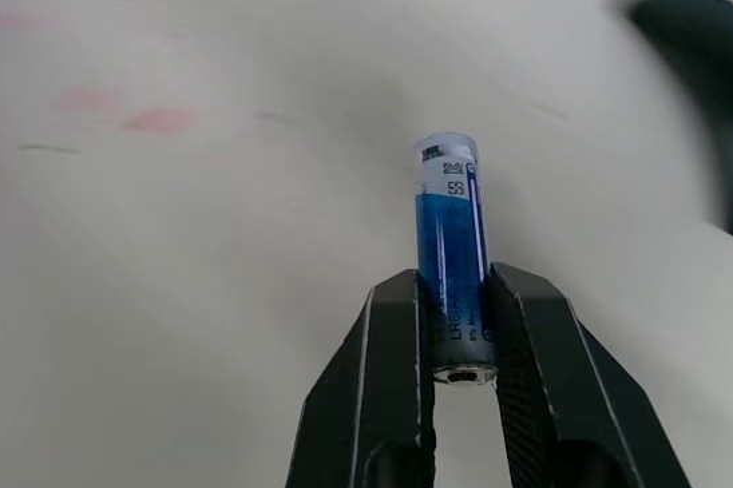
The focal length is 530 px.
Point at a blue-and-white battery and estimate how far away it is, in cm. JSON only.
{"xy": [452, 249], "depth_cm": 9.7}
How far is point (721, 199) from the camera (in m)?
0.177
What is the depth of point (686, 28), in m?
0.208
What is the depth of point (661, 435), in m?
0.061
